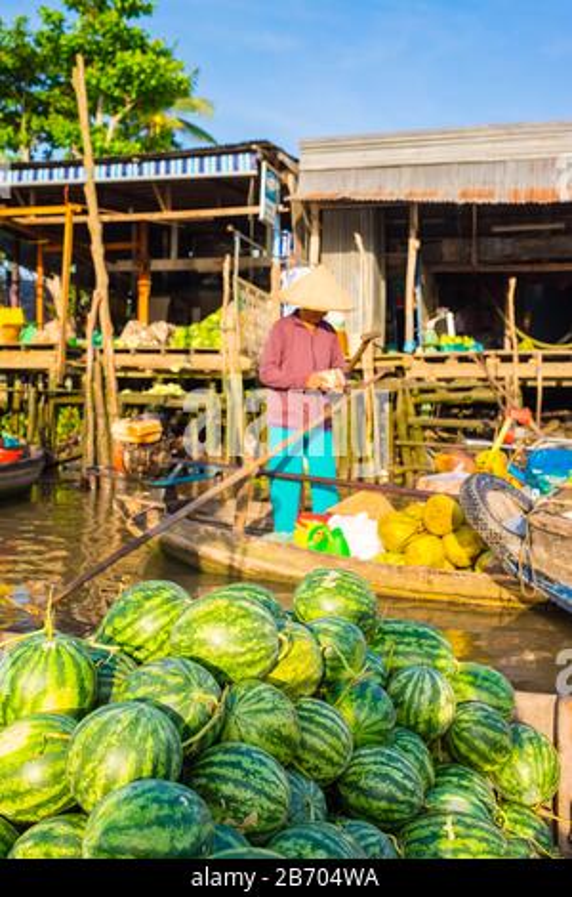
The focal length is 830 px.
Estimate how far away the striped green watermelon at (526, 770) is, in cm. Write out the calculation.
Edge pixels: (536, 729), (509, 801)
Actual size ≈ 22.0 cm
Size in the image = sqrt((536 - 509)^2 + (801 - 729)^2) = 77 px
Depth = focal length * actual size / size in the image = 830 * 22.0 / 77 = 237.1 cm
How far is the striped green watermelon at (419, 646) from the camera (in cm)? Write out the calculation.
Edge pixels: (370, 643), (453, 649)
Actual size ≈ 24.9 cm
Size in the image = sqrt((453 - 370)^2 + (649 - 643)^2) = 83 px
Depth = focal length * actual size / size in the image = 830 * 24.9 / 83 = 249.0 cm
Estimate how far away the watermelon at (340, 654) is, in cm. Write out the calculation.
Edge pixels: (330, 617), (350, 680)
Actual size ≈ 17.3 cm
Size in the image = sqrt((350 - 330)^2 + (680 - 617)^2) = 66 px
Depth = focal length * actual size / size in the image = 830 * 17.3 / 66 = 217.6 cm
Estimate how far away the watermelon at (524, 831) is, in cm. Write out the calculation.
Edge pixels: (497, 813), (557, 849)
Actual size ≈ 18.2 cm
Size in the image = sqrt((557 - 497)^2 + (849 - 813)^2) = 70 px
Depth = focal length * actual size / size in the image = 830 * 18.2 / 70 = 215.8 cm
